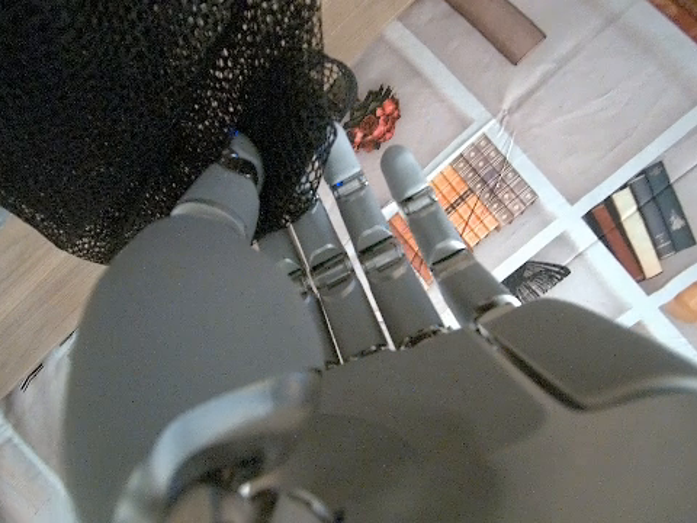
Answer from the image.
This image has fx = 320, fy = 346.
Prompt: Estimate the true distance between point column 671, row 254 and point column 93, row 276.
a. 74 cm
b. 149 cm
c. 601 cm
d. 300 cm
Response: a. 74 cm

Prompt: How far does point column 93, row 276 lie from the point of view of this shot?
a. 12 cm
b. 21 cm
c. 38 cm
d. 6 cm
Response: c. 38 cm

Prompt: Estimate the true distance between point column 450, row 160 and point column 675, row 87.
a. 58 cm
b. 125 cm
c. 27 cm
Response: c. 27 cm

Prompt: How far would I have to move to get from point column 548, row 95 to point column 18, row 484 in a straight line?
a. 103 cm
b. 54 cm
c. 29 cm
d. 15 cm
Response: a. 103 cm

